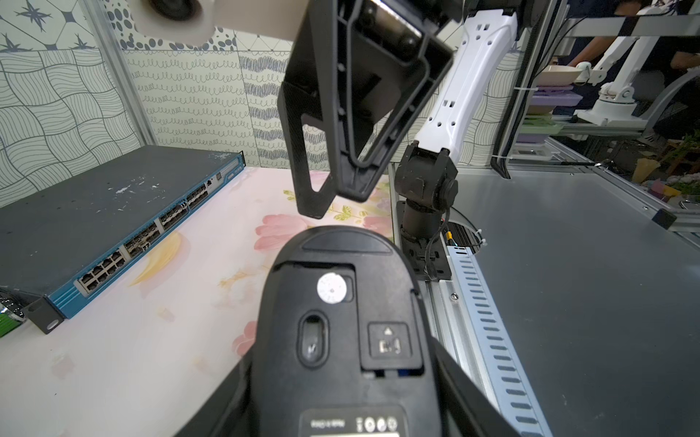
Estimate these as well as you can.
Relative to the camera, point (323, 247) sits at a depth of 0.088 m.
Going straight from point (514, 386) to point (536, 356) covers 0.050 m.
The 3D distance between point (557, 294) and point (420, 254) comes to 0.191 m.
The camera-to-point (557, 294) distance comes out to 0.346 m.
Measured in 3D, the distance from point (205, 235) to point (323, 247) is 0.440 m.
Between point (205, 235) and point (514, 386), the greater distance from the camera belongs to point (205, 235).
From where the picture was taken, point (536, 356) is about 0.279 m away.
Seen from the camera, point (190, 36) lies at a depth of 0.120 m.
